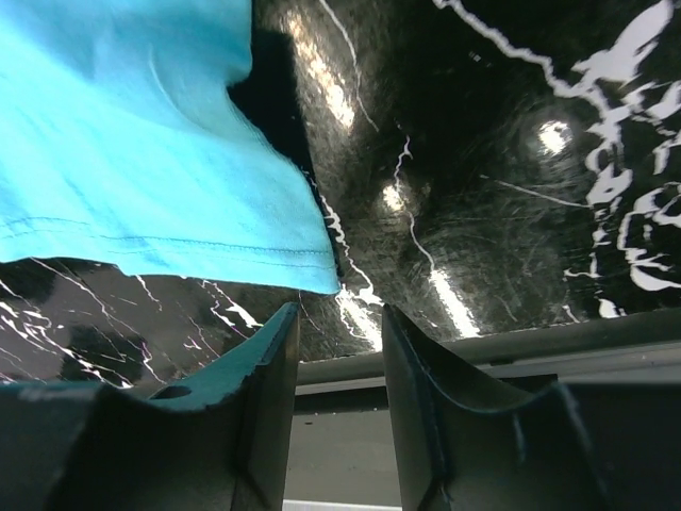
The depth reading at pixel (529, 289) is 14.5 centimetres.
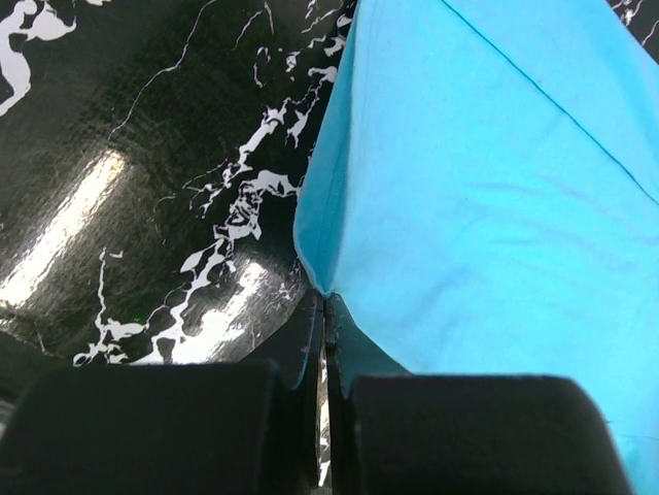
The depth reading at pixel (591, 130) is 32.5 centimetres.
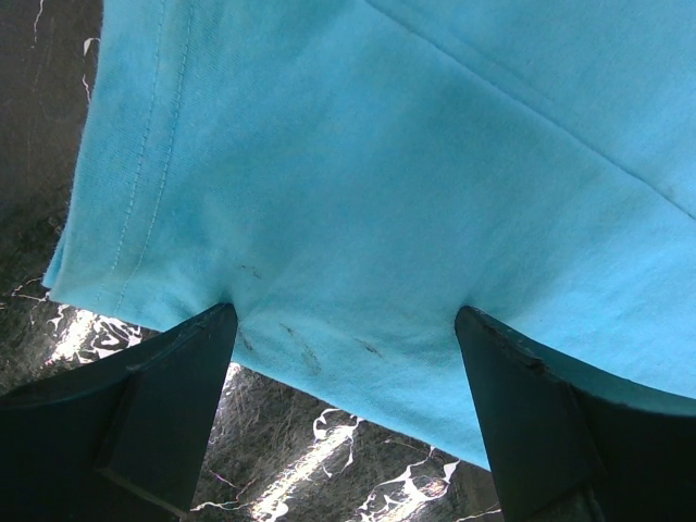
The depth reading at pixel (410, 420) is 16.8 centimetres.
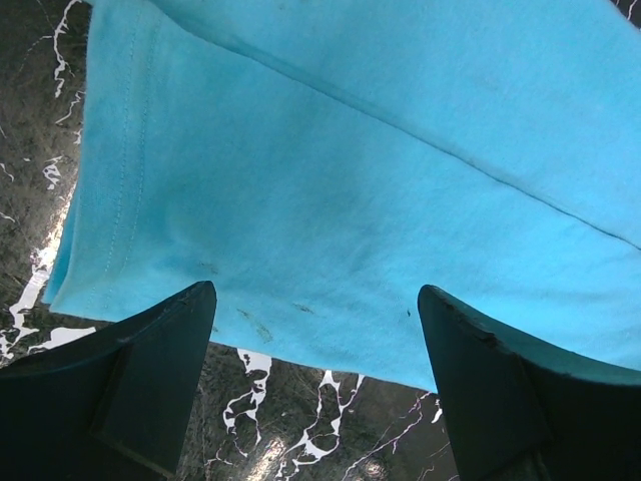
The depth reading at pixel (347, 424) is 22.9 centimetres.
